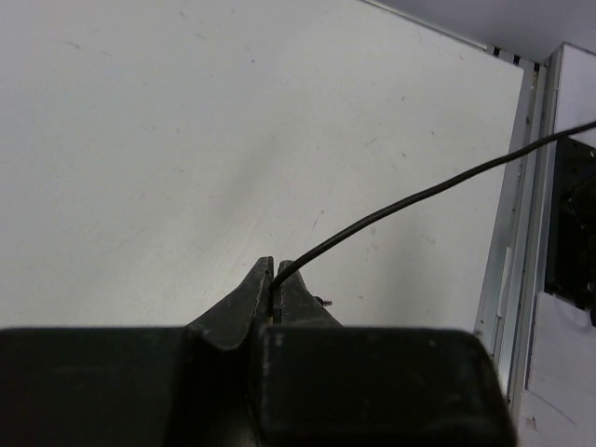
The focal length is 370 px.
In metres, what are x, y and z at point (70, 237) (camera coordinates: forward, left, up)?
(0.287, 0.174, -0.008)

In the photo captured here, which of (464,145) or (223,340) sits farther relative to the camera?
(464,145)

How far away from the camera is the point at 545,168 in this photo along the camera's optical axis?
0.403m

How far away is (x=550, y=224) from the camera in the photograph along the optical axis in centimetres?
36.0

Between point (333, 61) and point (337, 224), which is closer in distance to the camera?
point (337, 224)

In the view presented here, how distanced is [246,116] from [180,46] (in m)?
0.124

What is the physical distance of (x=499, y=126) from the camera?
1.375ft

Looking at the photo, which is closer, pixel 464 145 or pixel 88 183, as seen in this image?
pixel 88 183

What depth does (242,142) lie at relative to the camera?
35.5 cm

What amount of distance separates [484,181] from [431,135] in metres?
0.073

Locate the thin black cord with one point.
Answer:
(420,195)

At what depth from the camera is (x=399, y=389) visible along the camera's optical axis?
0.031 meters

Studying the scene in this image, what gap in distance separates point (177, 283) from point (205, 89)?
0.210 metres

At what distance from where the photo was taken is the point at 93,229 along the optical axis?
29.2 centimetres

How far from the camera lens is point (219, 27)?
42.8 cm

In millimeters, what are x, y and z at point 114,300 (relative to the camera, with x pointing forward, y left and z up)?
(269, 131, -54)

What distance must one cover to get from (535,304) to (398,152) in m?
0.189

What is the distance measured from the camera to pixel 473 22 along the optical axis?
1.702ft
